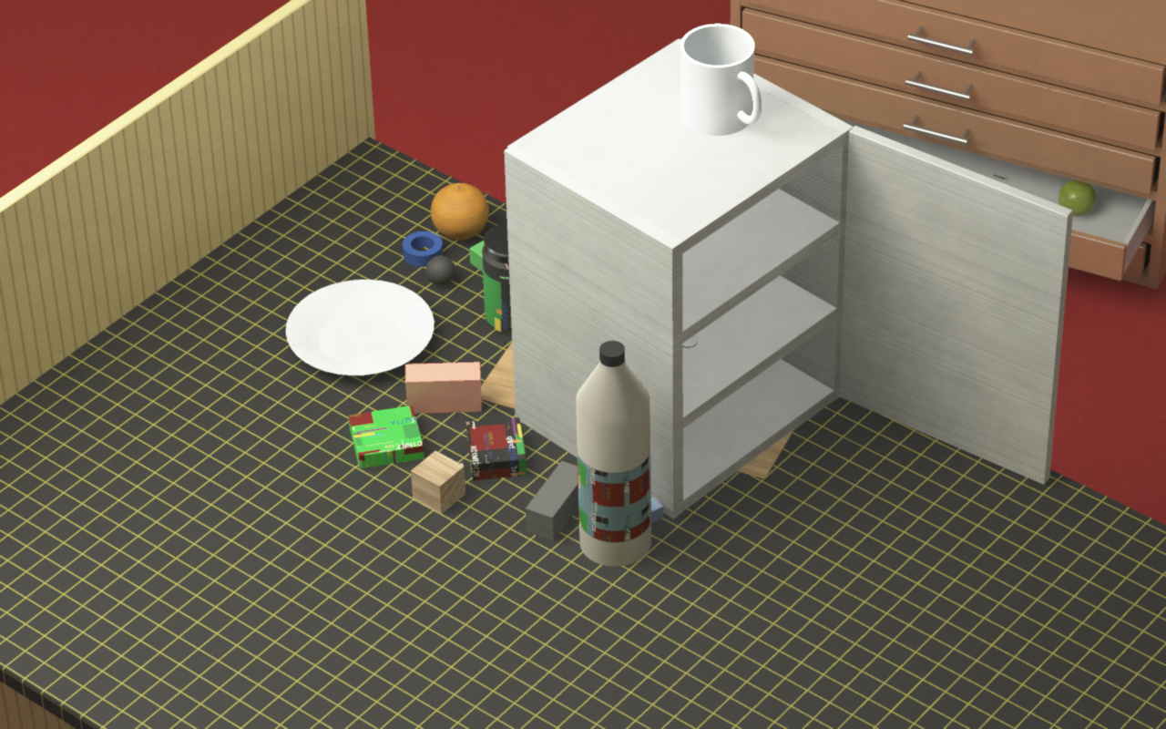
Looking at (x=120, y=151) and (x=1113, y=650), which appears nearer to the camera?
(x=1113, y=650)

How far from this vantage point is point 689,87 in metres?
4.29

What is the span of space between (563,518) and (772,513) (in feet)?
0.85

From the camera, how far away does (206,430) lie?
4.57 meters

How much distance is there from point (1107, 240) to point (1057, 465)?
1.277 ft

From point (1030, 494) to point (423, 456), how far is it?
2.501 ft

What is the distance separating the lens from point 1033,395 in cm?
438.3

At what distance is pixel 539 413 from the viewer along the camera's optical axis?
453.1 centimetres

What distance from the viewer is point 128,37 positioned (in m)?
6.42

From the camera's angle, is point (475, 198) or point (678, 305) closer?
point (678, 305)

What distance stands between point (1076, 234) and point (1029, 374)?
1333mm

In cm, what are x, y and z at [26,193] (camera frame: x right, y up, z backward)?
(-69.6, 21.4, -448.8)

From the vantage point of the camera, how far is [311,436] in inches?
179.48

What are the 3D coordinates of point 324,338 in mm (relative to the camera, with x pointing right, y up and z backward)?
(-339, 34, -4699)

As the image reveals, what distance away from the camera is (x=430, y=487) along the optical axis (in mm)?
4430

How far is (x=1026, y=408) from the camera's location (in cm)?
440.4
